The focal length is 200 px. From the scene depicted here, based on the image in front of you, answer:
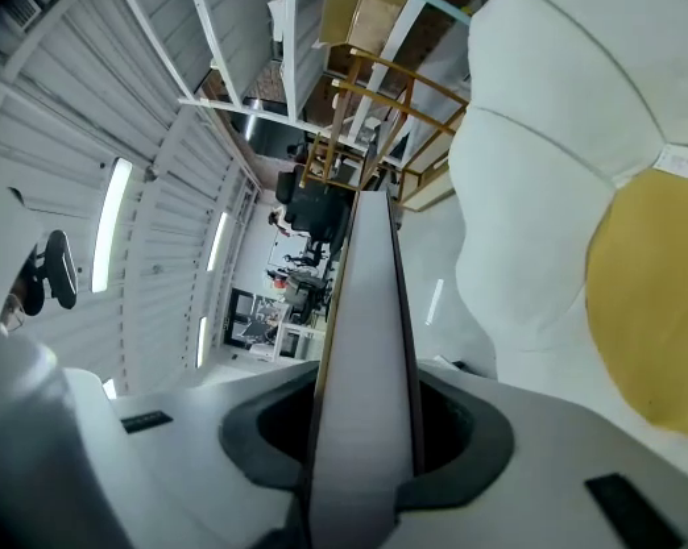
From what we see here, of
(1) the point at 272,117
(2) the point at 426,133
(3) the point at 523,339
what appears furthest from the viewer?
(1) the point at 272,117

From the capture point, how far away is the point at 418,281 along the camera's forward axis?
3.320 feet

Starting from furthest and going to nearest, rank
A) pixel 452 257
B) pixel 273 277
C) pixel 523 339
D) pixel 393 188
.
1. pixel 273 277
2. pixel 393 188
3. pixel 452 257
4. pixel 523 339

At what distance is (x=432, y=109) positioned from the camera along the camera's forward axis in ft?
2.898

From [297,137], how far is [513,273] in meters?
2.020

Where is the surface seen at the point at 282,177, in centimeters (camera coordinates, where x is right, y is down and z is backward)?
(-58.2, -89.2, -170.4)

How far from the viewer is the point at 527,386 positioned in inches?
7.85

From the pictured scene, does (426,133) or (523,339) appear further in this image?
(426,133)

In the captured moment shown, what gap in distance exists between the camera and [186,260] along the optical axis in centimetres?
314.8

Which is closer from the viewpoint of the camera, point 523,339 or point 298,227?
point 523,339

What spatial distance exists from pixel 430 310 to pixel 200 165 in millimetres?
3774

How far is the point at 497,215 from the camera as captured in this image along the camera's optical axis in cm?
23.5

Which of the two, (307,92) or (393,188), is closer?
(307,92)

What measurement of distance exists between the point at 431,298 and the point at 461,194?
662mm

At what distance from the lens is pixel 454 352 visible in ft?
2.098

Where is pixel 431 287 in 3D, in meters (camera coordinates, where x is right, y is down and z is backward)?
(0.411, 0.066, -0.881)

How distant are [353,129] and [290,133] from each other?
896 mm

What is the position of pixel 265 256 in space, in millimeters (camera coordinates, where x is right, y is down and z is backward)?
(-1921, -436, -4756)

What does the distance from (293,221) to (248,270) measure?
2.566 metres

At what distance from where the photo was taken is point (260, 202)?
4603 millimetres

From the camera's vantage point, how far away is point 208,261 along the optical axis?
3.393m

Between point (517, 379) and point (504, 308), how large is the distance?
0.117 meters

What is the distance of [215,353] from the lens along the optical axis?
455.2 centimetres
